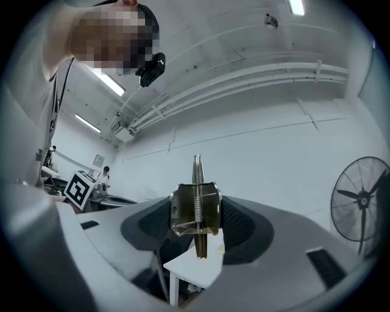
Input: I'd like the distance from the camera to the surface at (157, 133).
Output: about 8.2 ft
Input: I'd like the distance from the camera to the surface at (212, 90).
Output: about 4.2 ft
Input: I'd like the distance from the camera to the surface at (119, 111).
Output: about 6.7 ft
Input: I'd like the distance from the camera to the brassy metal spring clip at pixel (186, 209).
Output: about 0.3 ft
Input: I'd like the distance from the camera to the surface at (166, 81).
Output: about 6.5 ft
Input: I'd like the distance from the camera to the surface at (276, 182).
Output: about 2.6 ft
Input: How far back from the lens is the surface at (240, 77)?
Output: about 3.5 ft
